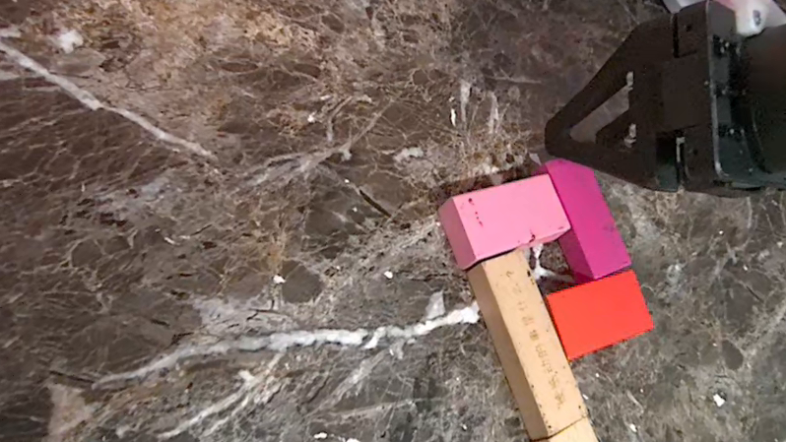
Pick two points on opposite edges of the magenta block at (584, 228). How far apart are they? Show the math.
Physical span ≈ 5.9 cm
Opposite edges: (557, 162), (605, 277)
Span in pixels = √((605 - 557)² + (277 - 162)²) = 125 px
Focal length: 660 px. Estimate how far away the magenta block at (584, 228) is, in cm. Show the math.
Distance = focal length × physical span / span in pixels = 660 × 5.9 / 125 = 31.2 cm
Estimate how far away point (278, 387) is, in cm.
24.2
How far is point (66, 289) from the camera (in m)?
0.217
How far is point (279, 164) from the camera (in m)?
0.272
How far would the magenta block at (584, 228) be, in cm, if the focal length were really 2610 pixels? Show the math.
Distance = focal length × physical span / span in pixels = 2610 × 5.9 / 125 = 123.2 cm
